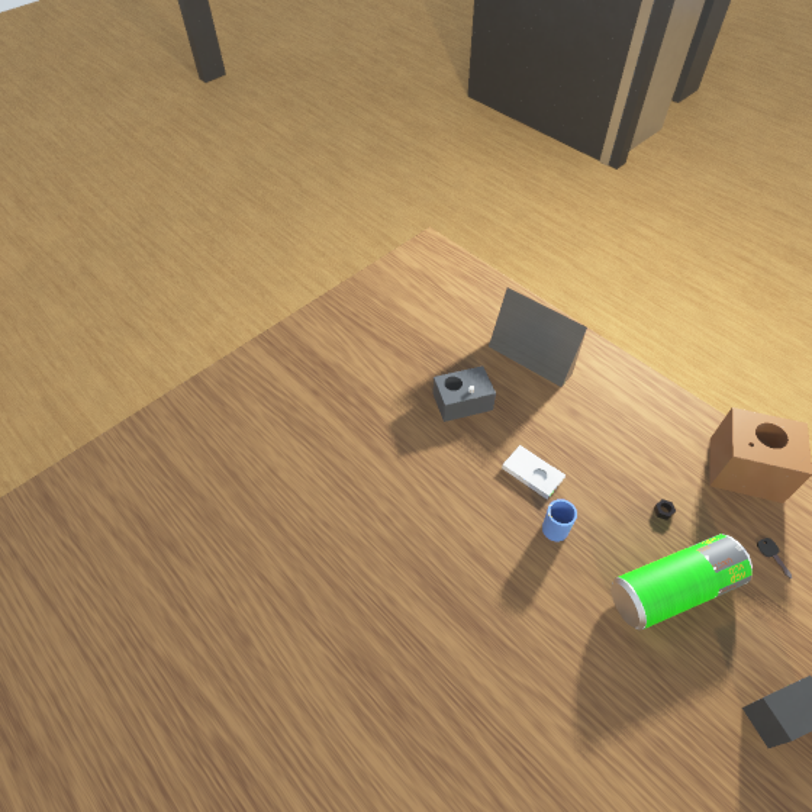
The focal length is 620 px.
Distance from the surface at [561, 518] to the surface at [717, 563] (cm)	15.9
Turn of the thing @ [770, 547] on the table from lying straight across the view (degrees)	71
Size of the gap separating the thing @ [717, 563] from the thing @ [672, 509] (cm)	4.4
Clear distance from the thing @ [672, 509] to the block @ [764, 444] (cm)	5.9
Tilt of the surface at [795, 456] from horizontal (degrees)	0
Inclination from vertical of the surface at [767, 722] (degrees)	0
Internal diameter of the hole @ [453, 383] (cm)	2.3
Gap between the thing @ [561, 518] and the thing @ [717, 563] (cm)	6.6
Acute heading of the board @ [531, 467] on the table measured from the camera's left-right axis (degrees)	41
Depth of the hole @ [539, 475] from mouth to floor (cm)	0.4
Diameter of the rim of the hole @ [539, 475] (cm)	1.8
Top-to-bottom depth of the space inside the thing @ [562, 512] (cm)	3.8
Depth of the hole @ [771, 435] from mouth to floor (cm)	3.1
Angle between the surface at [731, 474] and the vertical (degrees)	0
